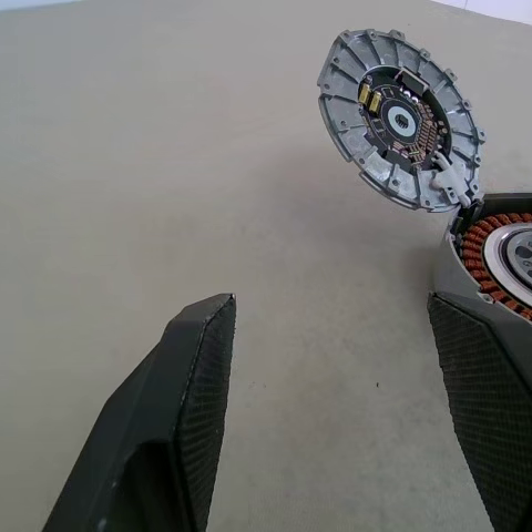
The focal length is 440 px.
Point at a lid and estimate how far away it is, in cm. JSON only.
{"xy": [398, 119], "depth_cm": 19.5}
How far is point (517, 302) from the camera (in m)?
0.162
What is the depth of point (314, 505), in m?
0.127
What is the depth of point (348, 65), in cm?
18.6
